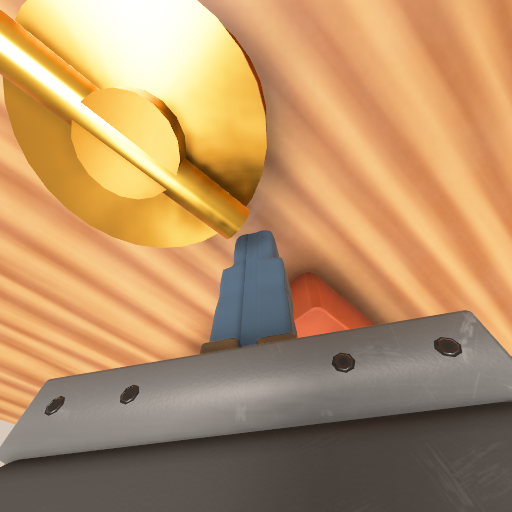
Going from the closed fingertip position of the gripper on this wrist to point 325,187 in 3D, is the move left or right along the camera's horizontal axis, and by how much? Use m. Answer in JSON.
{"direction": "right", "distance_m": 0.052}

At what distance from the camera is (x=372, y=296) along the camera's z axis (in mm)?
271

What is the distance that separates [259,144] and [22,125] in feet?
0.29

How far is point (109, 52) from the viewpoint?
9.0 centimetres

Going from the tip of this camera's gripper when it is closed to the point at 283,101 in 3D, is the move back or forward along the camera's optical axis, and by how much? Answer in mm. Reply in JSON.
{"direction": "forward", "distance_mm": 27}

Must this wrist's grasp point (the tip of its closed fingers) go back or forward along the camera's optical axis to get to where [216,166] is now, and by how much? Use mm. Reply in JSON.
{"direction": "back", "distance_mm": 45}

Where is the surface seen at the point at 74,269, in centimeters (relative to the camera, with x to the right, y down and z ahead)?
(-16.7, 1.2, 25.7)

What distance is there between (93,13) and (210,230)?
8.1 centimetres

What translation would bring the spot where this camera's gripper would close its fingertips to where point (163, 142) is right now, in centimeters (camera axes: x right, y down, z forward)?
(-3.2, -3.3, -6.1)

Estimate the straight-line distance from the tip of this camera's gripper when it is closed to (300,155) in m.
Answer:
0.09

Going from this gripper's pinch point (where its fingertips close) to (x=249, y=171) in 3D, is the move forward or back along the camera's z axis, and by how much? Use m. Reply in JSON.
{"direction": "back", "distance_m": 0.043}

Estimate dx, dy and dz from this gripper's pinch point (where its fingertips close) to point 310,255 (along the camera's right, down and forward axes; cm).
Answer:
(4.7, 0.4, 9.2)

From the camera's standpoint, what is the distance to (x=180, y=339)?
1.012ft

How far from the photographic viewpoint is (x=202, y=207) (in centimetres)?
10.6

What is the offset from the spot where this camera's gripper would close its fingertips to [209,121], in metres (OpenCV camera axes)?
(-0.018, -0.044, -0.054)

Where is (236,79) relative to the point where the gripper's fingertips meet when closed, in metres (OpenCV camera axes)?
(-0.008, -0.055, -0.060)

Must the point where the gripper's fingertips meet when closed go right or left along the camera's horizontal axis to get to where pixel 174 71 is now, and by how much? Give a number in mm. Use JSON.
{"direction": "left", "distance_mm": 28}

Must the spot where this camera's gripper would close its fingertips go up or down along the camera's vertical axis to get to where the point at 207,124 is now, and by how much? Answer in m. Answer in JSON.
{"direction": "up", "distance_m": 0.043}

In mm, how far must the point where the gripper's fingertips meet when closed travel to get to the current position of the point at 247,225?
79

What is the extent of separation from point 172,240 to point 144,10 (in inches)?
3.20
